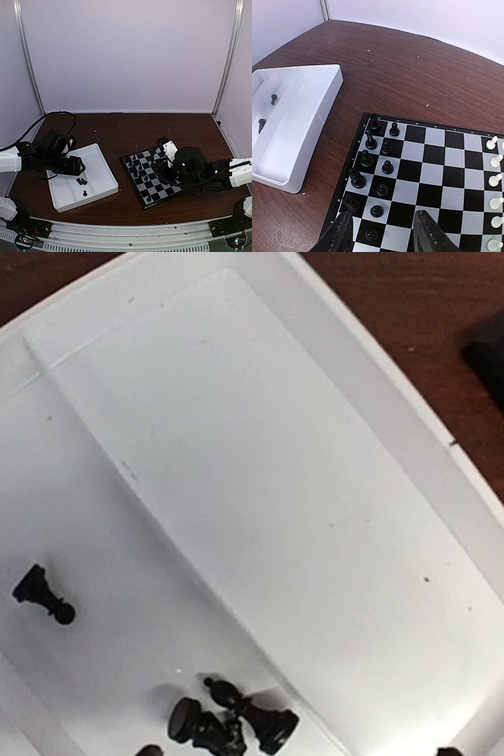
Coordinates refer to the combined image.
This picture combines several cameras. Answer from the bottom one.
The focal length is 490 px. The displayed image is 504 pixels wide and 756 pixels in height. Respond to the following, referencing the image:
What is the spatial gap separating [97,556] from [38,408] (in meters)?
0.067

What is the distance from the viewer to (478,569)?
0.672 ft

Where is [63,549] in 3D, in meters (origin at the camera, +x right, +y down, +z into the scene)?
(-0.073, 0.017, 0.179)

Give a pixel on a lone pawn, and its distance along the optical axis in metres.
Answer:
(44,592), 0.167 metres

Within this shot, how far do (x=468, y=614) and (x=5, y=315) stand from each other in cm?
25.2

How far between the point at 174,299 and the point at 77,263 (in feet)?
0.181

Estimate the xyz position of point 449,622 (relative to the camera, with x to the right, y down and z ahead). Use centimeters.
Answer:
(8.6, 5.2, 19.8)

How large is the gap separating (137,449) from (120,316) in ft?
0.197

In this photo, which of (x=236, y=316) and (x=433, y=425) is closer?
(x=433, y=425)

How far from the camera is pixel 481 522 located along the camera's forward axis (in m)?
0.181

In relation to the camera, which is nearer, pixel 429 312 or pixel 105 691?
pixel 105 691

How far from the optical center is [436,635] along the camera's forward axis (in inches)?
7.71

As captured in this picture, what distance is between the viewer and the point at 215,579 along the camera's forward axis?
18.6 centimetres

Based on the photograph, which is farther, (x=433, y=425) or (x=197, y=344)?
(x=197, y=344)

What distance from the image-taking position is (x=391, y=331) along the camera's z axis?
22.7cm

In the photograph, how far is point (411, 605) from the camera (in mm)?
197

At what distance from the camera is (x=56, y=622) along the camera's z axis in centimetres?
17.3

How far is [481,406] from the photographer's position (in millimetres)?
227
